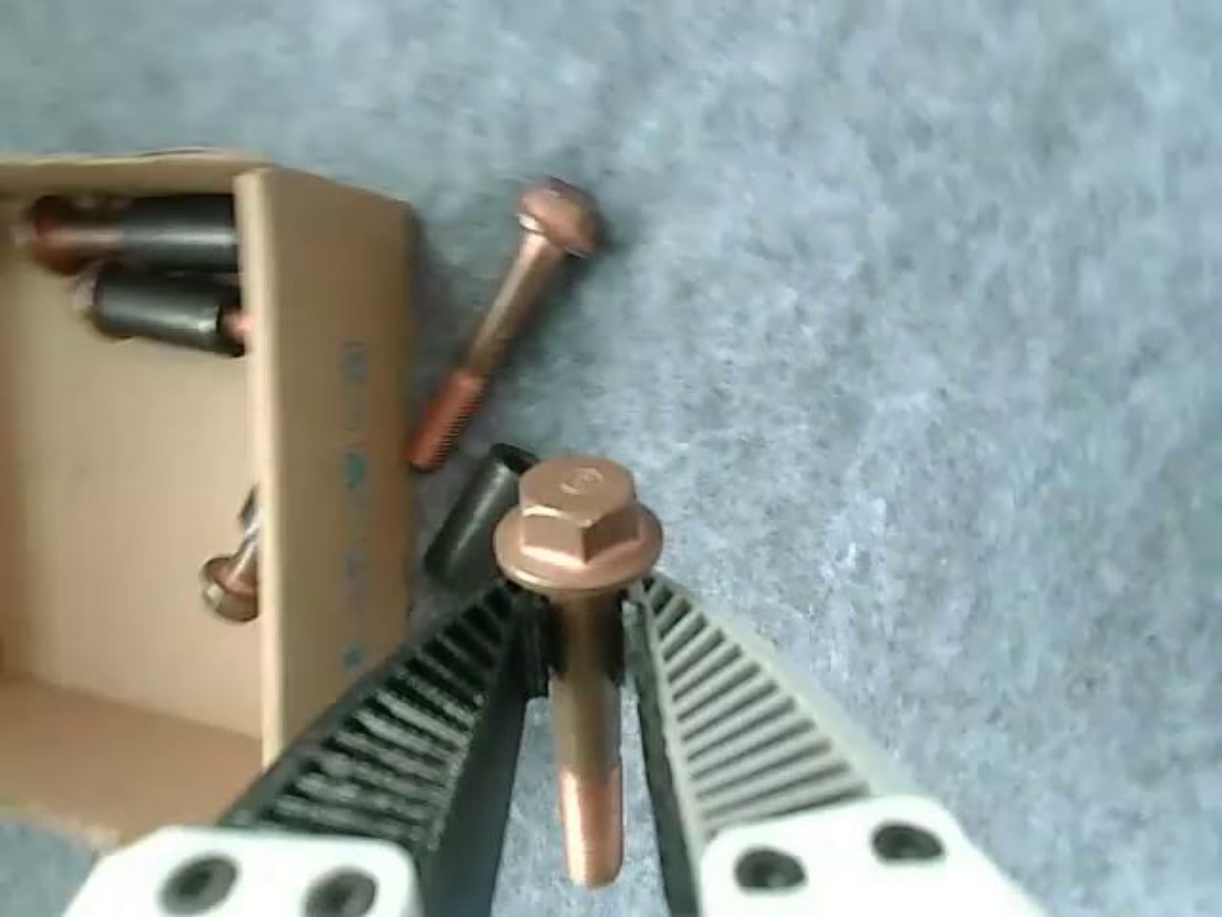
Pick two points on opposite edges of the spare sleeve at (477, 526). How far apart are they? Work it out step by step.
Physical span ≈ 3.8 cm
Endpoints: (446, 589), (517, 447)
Span in pixels = √((517 - 446)² + (589 - 447)²) = 159 px
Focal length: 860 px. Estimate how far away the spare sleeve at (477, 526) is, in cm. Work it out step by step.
Depth = focal length · physical span / span in pixels = 860 · 3.8 / 159 = 20.6 cm
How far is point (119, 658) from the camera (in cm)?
25.7
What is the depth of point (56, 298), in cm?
24.1
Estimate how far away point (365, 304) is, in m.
0.189
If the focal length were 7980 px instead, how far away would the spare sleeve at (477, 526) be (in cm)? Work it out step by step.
Depth = focal length · physical span / span in pixels = 7980 · 3.8 / 159 = 190.7 cm
